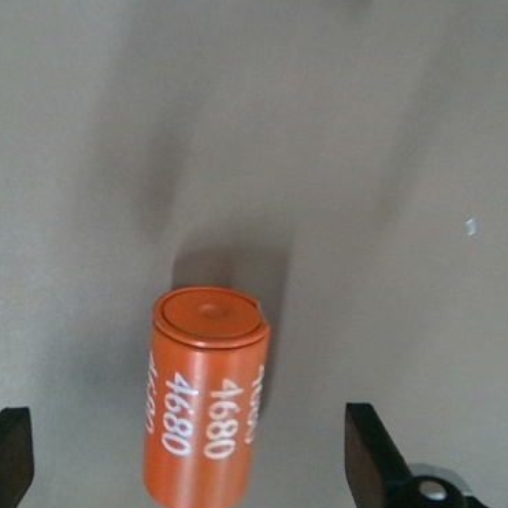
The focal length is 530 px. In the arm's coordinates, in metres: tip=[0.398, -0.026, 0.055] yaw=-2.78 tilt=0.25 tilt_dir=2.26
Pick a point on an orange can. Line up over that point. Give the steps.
Orange can: pixel (210, 340)
Where the gripper would land: (189, 369)
Error right in the image ≈ 0.007 m
Error up in the image ≈ 0.010 m
Image right, in the arm's axes = (cos(yaw), sin(yaw)) = (cos(-2.78), sin(-2.78)) = (-0.935, -0.354)
Image up, in the arm's axes = (-sin(yaw), cos(yaw)) = (0.354, -0.935)
Move = error right * image right + error up * image up = 0.007 * (-0.935, -0.354) + 0.010 * (0.354, -0.935) = (-0.003, -0.012) m
New position = tip + move = (0.398, -0.026) + (-0.003, -0.012) = (0.395, -0.038) m
Length of the move = sqrt((-0.003)^2 + (-0.012)^2) = 0.012 m
Lined up before the move (within 0.02 m)? 0.012 < 0.02, so yes
